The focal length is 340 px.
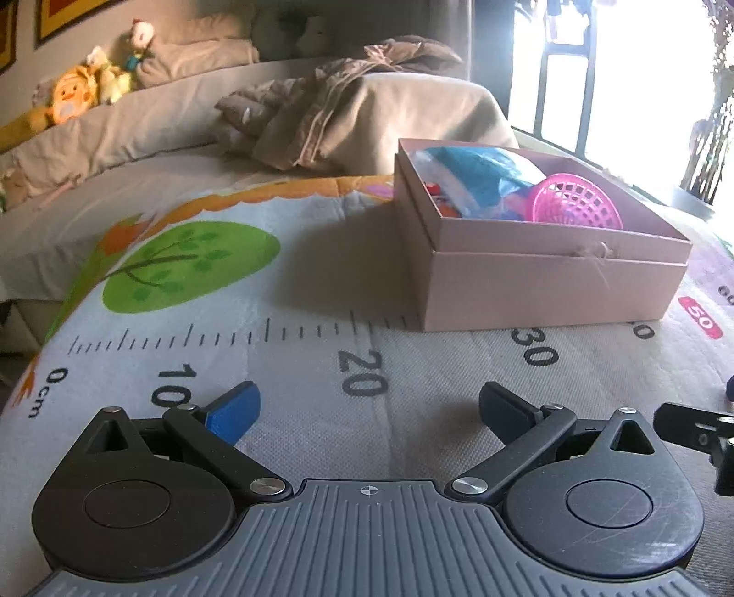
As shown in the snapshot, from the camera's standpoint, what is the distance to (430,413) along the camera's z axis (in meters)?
0.148

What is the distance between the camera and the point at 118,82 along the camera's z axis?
0.826 meters

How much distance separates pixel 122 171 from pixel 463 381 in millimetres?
1152

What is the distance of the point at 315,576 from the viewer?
0.126 ft

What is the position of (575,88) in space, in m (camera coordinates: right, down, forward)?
(1.783, -1.844, 2.106)

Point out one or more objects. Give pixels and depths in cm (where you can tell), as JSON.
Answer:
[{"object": "printed mat", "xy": [298, 413], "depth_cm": 14.7}, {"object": "pink mesh basket", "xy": [575, 202]}, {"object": "crumpled brown garment", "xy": [320, 106], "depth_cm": 55.0}]

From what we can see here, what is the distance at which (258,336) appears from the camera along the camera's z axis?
18.7 cm

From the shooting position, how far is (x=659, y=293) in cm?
17.5

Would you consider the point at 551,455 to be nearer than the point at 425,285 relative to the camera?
Yes

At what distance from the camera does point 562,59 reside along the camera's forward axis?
2079mm

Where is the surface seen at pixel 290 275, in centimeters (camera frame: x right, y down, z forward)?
(-5.4, -1.9, 23.5)

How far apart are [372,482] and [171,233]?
1.034ft

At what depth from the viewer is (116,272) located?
24.9 cm

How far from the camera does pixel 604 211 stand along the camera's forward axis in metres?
0.184

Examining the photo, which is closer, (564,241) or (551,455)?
(551,455)

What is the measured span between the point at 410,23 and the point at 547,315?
1128 mm

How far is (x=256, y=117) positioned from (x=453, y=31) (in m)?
0.571

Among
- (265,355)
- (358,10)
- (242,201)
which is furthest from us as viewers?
(358,10)
